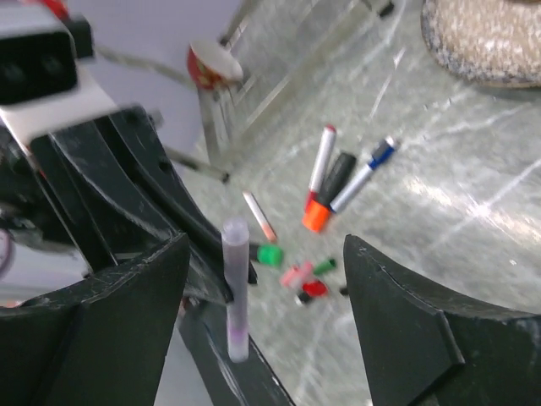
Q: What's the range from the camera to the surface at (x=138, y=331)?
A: 0.099 meters
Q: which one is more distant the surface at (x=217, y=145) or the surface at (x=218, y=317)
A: the surface at (x=217, y=145)
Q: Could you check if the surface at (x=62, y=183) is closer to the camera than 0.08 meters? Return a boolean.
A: false
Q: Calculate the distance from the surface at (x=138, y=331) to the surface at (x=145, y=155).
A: 0.111 meters
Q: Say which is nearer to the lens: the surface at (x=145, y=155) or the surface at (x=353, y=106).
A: the surface at (x=145, y=155)
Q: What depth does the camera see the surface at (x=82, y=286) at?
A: 0.090 meters
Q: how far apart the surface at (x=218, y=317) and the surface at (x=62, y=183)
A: 0.412 meters
